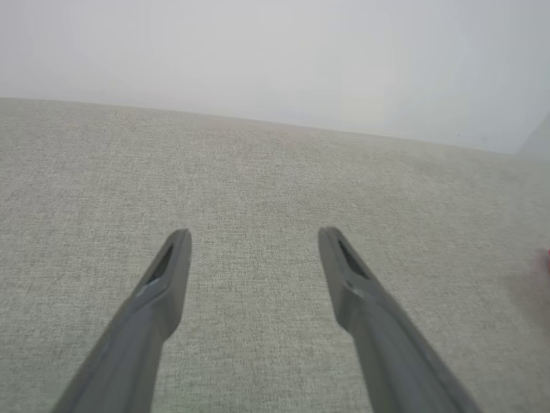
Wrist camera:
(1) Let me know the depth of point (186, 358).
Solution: 158 millimeters
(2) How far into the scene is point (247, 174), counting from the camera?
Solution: 279 millimeters
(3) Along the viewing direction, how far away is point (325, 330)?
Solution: 183 millimeters
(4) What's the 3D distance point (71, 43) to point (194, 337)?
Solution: 464 millimeters
